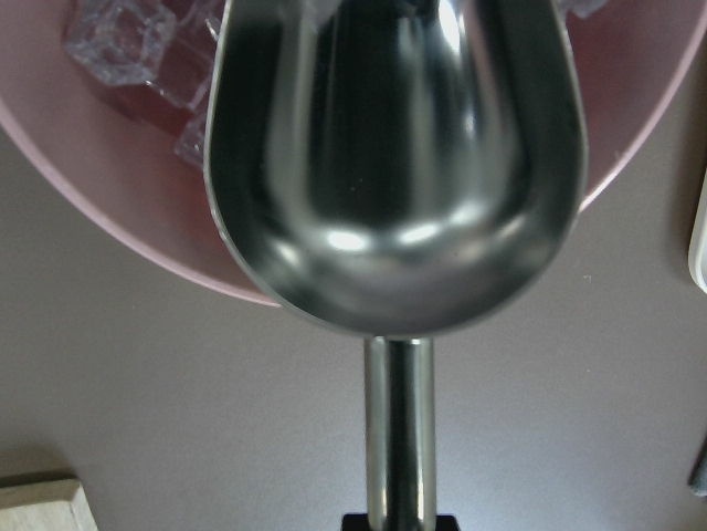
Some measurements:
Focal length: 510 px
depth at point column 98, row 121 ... 17 cm
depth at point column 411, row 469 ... 11 cm
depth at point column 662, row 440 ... 35 cm
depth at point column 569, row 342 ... 30 cm
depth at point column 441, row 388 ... 30 cm
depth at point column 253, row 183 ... 12 cm
